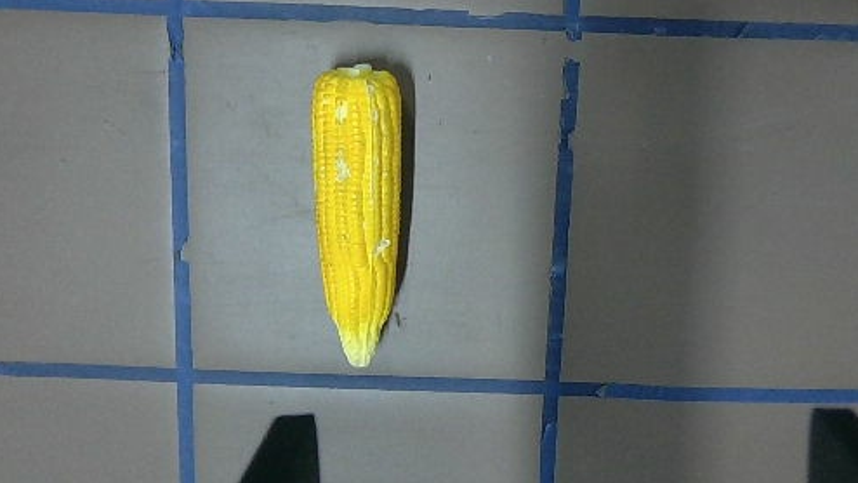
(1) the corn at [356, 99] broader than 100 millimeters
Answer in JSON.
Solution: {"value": false}
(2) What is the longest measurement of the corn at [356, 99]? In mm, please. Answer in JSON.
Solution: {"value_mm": 182}
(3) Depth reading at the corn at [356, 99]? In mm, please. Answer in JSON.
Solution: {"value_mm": 444}
